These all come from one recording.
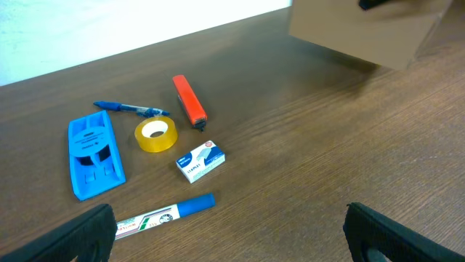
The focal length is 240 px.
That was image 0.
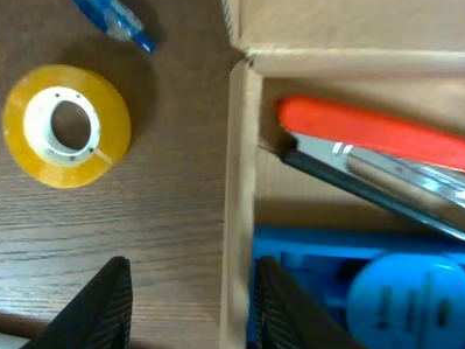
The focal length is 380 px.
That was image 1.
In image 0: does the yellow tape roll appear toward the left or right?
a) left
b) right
a
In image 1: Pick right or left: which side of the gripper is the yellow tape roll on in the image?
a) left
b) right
a
